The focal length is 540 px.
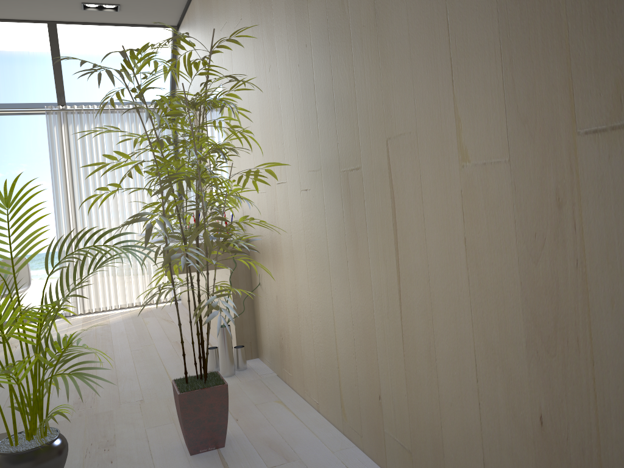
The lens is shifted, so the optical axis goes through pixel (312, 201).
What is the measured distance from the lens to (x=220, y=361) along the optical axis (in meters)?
3.13

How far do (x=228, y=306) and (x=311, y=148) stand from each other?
0.75m

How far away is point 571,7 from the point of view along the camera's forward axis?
1.05 meters

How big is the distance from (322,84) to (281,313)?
1328mm

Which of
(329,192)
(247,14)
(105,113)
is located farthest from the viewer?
(105,113)

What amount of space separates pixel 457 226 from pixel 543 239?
29cm

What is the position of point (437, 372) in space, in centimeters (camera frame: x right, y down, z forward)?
(37, 50, 158)

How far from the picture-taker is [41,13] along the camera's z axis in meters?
4.61

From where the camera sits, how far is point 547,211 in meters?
1.15

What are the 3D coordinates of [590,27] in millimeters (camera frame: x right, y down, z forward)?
(523, -328, 1015)

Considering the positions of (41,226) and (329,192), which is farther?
(41,226)

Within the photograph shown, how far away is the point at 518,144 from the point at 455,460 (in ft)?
3.03

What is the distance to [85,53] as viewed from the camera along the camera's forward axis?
49.2ft

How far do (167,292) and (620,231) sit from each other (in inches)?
63.4

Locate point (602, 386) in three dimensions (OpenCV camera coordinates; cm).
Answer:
(57, 36, 105)

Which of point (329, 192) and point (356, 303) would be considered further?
point (329, 192)

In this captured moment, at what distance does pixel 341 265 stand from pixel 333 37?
883mm

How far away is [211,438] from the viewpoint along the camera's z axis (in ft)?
7.23

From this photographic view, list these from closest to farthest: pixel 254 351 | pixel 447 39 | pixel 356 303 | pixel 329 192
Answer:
pixel 447 39, pixel 356 303, pixel 329 192, pixel 254 351

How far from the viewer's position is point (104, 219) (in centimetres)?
543

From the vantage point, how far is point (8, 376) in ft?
6.14

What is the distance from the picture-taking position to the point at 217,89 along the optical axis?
3909mm

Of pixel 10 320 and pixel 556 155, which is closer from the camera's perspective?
pixel 556 155
